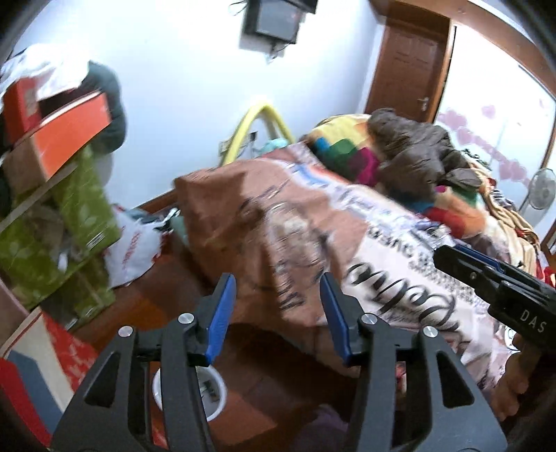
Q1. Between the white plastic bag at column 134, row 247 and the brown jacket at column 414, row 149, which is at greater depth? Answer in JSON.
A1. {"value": "white plastic bag"}

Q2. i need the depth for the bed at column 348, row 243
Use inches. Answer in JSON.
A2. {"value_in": 16.0}

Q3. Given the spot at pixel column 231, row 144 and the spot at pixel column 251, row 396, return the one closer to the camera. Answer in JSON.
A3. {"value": "spot at pixel column 251, row 396"}

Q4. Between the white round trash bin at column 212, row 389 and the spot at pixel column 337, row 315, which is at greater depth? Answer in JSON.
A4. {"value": "white round trash bin at column 212, row 389"}

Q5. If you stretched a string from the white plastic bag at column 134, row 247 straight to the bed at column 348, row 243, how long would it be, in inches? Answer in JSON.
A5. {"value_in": 29.5}

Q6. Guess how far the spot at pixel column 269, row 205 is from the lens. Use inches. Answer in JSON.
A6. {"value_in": 15.4}

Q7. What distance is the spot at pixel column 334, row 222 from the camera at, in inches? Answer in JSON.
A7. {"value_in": 17.8}

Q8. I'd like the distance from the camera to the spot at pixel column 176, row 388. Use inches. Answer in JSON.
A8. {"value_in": 1.7}

